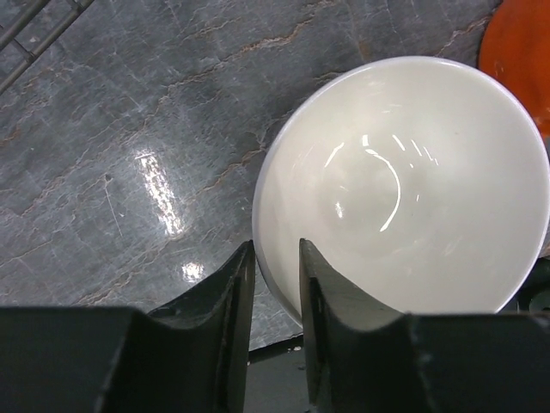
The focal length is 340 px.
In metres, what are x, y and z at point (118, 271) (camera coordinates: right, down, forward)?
(-0.091, 0.036, 0.189)

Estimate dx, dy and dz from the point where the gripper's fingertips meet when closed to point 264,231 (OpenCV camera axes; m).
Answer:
(-0.004, -0.010, -0.024)

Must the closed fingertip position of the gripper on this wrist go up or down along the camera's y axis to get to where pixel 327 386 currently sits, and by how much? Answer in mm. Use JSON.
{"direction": "down", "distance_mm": 19}

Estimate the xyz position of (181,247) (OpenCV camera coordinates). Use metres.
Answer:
(-0.055, 0.022, 0.189)

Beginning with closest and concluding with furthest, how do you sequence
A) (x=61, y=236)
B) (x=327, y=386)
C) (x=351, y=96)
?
(x=327, y=386)
(x=351, y=96)
(x=61, y=236)

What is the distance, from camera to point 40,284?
186mm

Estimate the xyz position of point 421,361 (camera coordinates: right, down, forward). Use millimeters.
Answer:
(13, 15, 32)

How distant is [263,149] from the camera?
182 mm

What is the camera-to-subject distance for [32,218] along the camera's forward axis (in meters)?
0.18

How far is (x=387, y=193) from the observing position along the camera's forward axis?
171 mm

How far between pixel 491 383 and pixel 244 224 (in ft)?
0.54

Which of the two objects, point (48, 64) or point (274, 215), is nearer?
point (274, 215)

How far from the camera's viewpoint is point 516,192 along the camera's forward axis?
137mm

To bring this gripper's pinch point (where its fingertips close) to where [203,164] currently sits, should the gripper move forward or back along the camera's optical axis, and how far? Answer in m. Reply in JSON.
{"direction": "forward", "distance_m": 0.031}

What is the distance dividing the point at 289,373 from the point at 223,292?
0.486 feet

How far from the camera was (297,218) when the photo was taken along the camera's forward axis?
15.1 centimetres

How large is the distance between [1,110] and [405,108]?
0.633 feet

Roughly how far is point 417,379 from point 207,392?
0.153 ft

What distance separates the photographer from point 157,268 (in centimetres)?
19.0

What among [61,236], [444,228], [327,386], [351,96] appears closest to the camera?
[327,386]

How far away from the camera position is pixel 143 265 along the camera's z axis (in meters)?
0.19

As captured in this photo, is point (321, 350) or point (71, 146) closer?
point (321, 350)

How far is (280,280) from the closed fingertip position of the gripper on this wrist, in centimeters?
2.1

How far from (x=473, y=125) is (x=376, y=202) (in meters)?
0.06

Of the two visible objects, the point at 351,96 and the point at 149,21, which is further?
the point at 149,21

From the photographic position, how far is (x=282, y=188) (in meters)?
0.13

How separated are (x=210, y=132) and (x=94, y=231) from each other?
0.274 ft
